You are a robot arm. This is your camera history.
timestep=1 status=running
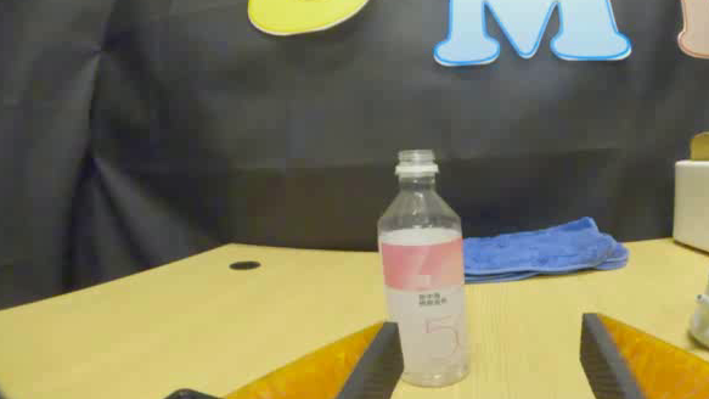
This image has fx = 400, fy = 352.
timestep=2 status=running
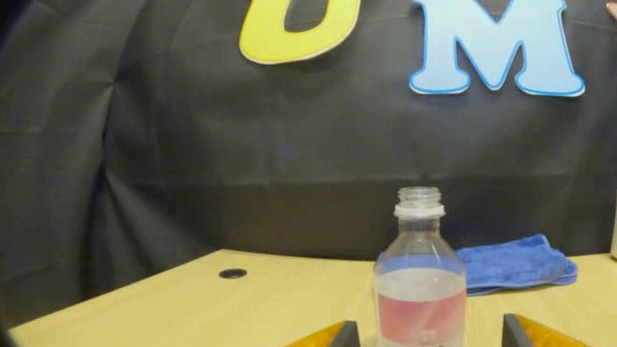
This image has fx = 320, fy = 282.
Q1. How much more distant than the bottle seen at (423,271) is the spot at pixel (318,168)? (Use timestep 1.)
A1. around 53.0 centimetres

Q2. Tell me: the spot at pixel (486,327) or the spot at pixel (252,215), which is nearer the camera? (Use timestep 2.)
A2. the spot at pixel (486,327)

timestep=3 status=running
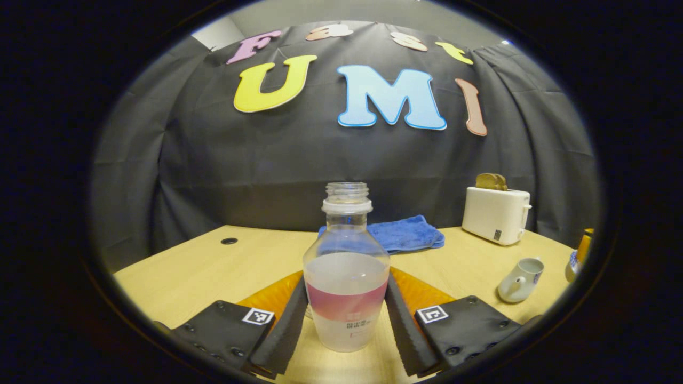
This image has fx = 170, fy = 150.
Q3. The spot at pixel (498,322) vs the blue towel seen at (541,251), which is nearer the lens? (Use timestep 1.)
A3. the spot at pixel (498,322)

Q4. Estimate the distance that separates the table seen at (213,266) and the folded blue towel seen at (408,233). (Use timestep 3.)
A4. around 57.1 centimetres

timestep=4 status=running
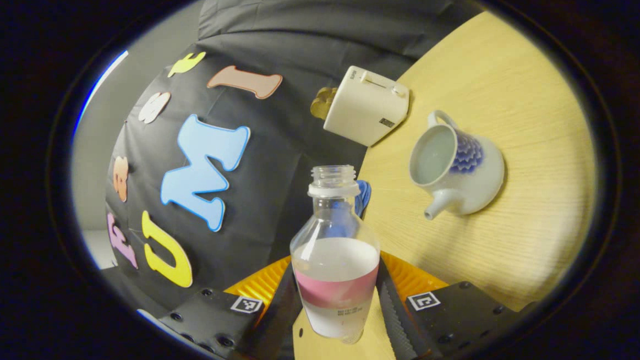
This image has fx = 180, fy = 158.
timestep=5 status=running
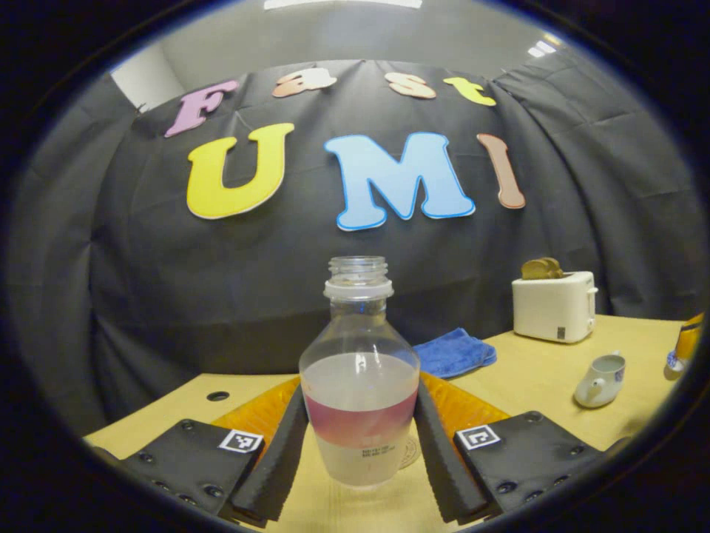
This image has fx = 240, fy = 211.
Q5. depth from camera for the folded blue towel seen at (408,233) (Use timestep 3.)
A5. around 49.0 centimetres

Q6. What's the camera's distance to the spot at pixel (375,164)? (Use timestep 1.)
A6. around 77.2 centimetres

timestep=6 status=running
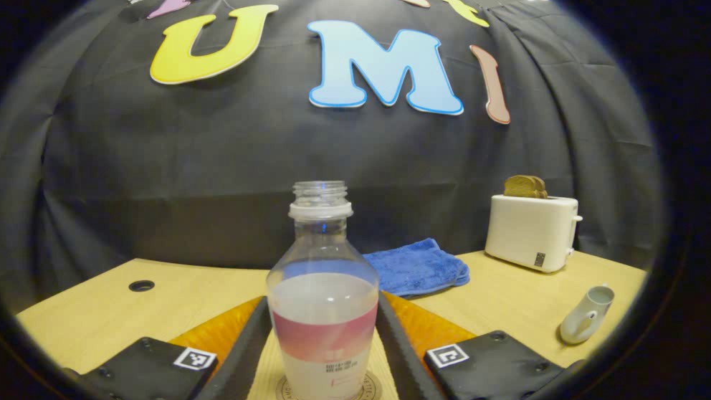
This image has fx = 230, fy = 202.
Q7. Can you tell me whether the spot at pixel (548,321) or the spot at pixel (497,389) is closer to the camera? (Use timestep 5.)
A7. the spot at pixel (497,389)

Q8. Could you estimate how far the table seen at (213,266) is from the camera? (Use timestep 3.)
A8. around 30.8 centimetres

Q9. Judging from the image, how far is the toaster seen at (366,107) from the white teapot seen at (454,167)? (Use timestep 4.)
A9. around 30.5 centimetres

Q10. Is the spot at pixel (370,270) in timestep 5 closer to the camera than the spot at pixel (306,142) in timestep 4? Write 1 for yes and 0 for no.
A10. 1

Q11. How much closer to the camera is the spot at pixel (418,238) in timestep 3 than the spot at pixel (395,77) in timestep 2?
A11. 17.0 centimetres

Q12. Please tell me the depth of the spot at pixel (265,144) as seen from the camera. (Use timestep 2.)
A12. around 74.4 centimetres

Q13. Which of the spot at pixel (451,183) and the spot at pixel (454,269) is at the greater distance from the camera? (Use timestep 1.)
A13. the spot at pixel (451,183)

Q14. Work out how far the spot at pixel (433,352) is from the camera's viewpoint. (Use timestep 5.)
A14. around 47.7 centimetres

